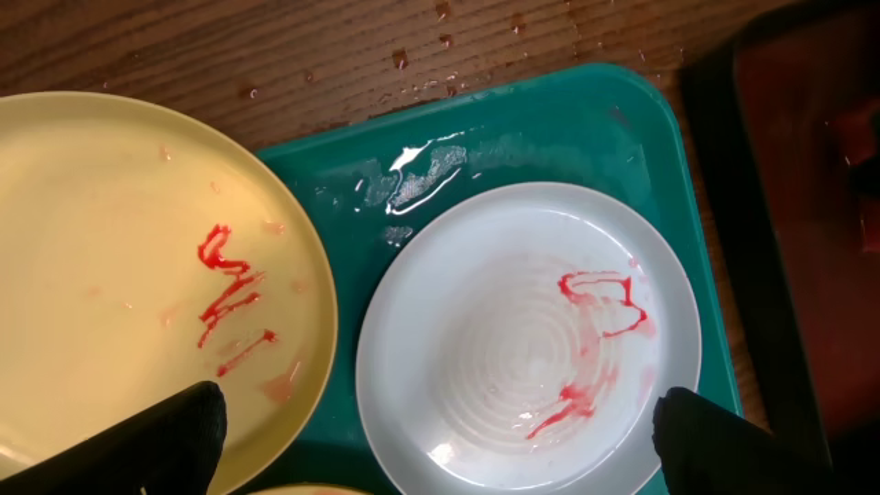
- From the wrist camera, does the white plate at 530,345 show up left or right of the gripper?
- right
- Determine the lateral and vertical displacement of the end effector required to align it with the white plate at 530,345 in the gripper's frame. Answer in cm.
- right by 4.8 centimetres, down by 8.2 centimetres
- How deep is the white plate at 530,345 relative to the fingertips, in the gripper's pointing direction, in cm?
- 12.5 centimetres
